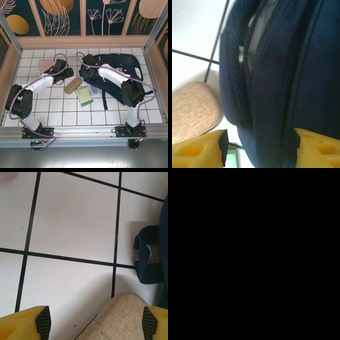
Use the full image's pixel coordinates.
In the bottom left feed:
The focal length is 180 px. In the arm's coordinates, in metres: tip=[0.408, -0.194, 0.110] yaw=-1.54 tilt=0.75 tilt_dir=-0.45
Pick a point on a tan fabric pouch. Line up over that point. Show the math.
Tan fabric pouch: pixel (115, 337)
Spot straight below the gripper: (57, 299)
Error right in the image ≈ 0.046 m
Error up in the image ≈ -0.031 m
Image right, in the arm's axes = (cos(yaw), sin(yaw)) = (cos(-1.54), sin(-1.54)) = (0.031, -1.000)
Image up, in the arm's axes = (-sin(yaw), cos(yaw)) = (1.000, 0.031)
Move = error right × image right + error up × image up = 0.046 × (0.031, -1.000) + (-0.031) × (1.000, 0.031) = (-0.030, -0.047) m
New position = tip + move = (0.408, -0.194) + (-0.030, -0.047) = (0.378, -0.241) m
Length of the move = √((-0.030)² + (-0.047)²) = 0.056 m
Lined up to begin with (within 0.02 m)? 0.056 ≥ 0.02, so no
